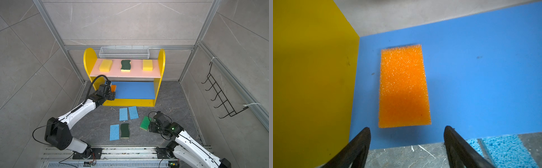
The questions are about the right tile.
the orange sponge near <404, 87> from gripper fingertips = 2.4 in
